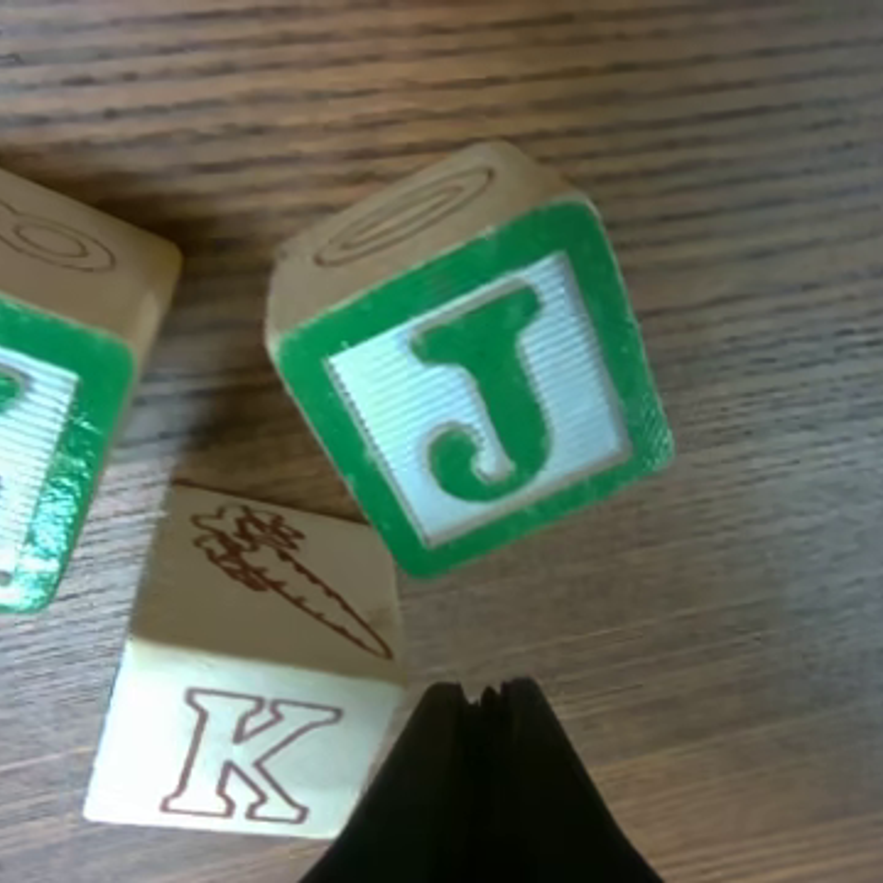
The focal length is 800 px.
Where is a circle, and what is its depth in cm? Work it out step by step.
Pixel: (432, 199)
Edges: (315, 261), (495, 171)
Span in the image = sqrt((495 - 315)**2 + (261 - 171)**2) = 201 px
True span ~ 2.0 cm
Distance = focal length * true span / span in the image = 800 * 2.0 / 201 = 8.0 cm
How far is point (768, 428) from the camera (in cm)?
11.9
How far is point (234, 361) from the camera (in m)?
0.10
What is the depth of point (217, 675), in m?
0.08
